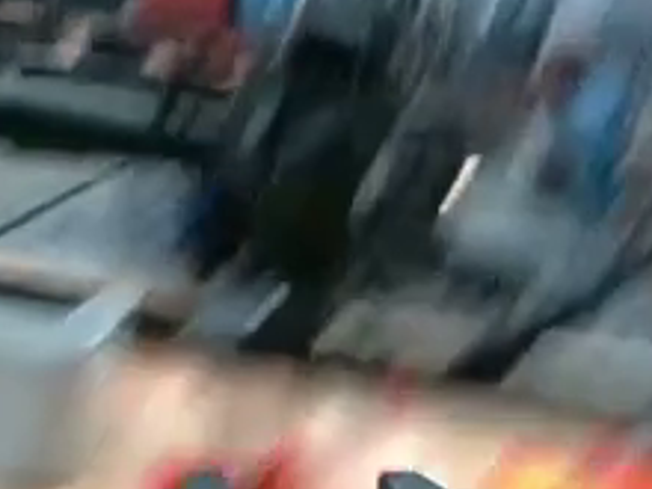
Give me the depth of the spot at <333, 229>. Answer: 29 inches
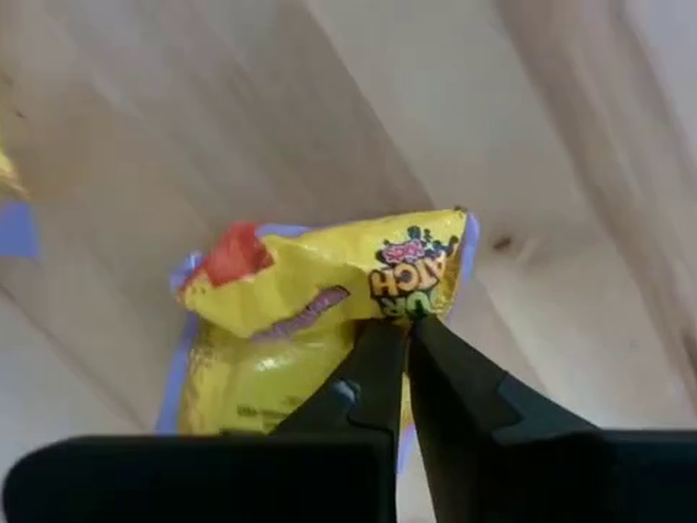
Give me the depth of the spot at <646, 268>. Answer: 5 inches
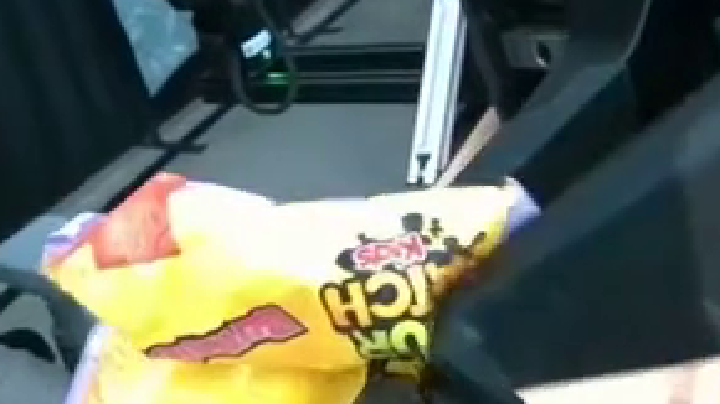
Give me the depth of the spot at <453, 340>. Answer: 4 inches
